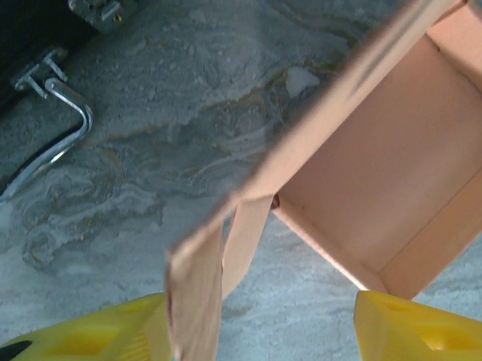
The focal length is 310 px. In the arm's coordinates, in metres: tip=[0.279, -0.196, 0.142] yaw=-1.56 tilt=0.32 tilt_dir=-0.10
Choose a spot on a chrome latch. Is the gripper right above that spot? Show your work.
Chrome latch: pixel (105, 15)
Where the gripper would land: (257, 219)
Gap right in the image: about -0.080 m
Gap up in the image: about 0.119 m
Image right, in the arm's axes = (cos(yaw), sin(yaw)) = (cos(-1.56), sin(-1.56)) = (0.011, -1.000)
Image up, in the arm's axes = (-sin(yaw), cos(yaw)) = (1.000, 0.011)
Move = gap right * image right + gap up * image up = -0.080 * (0.011, -1.000) + 0.119 * (1.000, 0.011) = (0.118, 0.081) m
Target = tip + move = (0.279, -0.196) + (0.118, 0.081) = (0.397, -0.115) m
Distance to move = sqrt(0.118^2 + 0.081^2) = 0.143 m
Lined up (within 0.02 m)? 0.143 >= 0.02, so no
